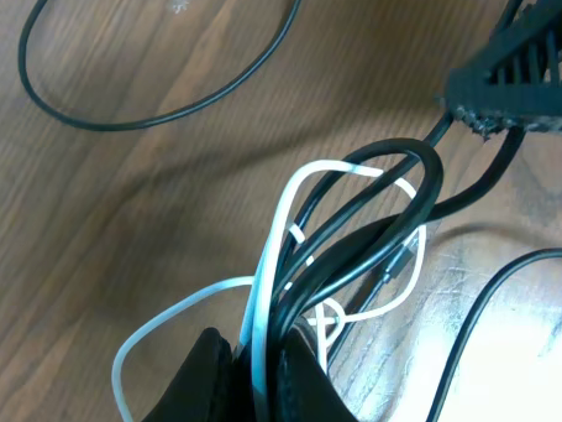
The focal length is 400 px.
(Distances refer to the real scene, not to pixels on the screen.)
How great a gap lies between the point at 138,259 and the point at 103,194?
0.159 ft

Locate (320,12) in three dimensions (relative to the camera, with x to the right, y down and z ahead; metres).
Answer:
(0.025, -0.126, 0.256)

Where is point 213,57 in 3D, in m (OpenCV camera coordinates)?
(-0.045, -0.099, 0.258)

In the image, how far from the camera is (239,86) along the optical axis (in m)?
0.253

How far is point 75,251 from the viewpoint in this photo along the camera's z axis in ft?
0.804

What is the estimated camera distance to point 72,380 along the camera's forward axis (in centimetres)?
23.3

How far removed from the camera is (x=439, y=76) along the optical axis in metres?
0.244

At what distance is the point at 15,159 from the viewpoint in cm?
25.8

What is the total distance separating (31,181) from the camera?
0.255 meters

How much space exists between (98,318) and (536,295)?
0.250 meters

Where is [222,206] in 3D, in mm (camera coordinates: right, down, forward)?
(-36, -3, 242)

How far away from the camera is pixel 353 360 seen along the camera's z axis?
0.224 metres

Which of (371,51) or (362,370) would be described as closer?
(362,370)

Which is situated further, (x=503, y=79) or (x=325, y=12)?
(x=325, y=12)

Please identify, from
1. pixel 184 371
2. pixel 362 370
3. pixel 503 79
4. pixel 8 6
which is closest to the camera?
pixel 184 371

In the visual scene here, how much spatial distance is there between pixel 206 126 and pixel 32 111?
125mm

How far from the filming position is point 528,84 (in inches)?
4.88

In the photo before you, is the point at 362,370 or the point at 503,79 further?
the point at 362,370

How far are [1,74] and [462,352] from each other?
345 mm

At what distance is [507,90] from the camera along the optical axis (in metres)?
0.128

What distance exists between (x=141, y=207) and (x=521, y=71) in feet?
0.670

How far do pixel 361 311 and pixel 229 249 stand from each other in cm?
8.3

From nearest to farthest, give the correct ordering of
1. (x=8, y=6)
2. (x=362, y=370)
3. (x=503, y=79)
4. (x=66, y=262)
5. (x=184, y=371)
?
(x=184, y=371)
(x=503, y=79)
(x=362, y=370)
(x=66, y=262)
(x=8, y=6)
